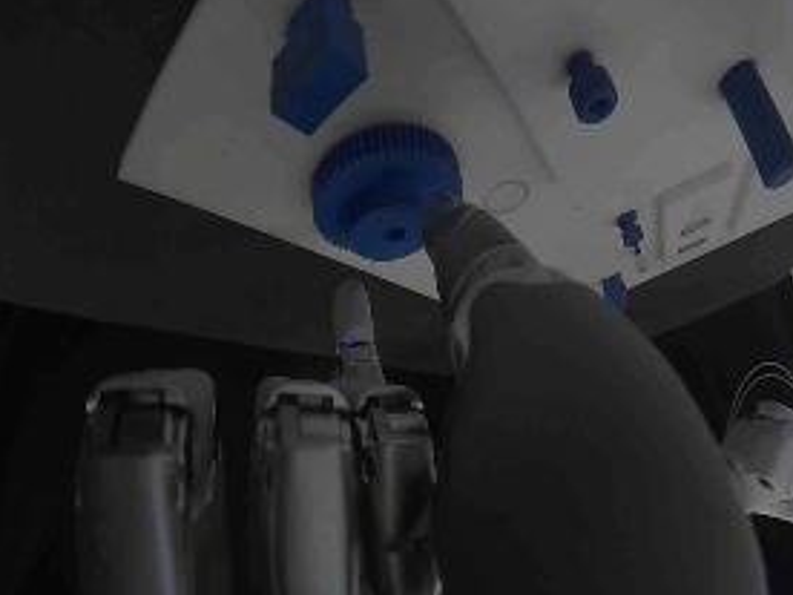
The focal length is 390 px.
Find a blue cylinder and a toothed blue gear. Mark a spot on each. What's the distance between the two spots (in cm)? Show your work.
Blue cylinder: at (754, 113), depth: about 10.1 cm
Toothed blue gear: at (372, 194), depth: about 13.0 cm
Difference in the image plane: about 13.7 cm
Depth difference = 13.0 - 10.1 = 2.9 cm
Straight-line distance = sqrt(difference in the image plane^2 + depth difference^2) = sqrt(13.7^2 + 2.9^2) = 14.0 cm
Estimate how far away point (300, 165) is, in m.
0.130
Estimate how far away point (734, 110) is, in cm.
10.9
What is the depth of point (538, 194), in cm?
18.4
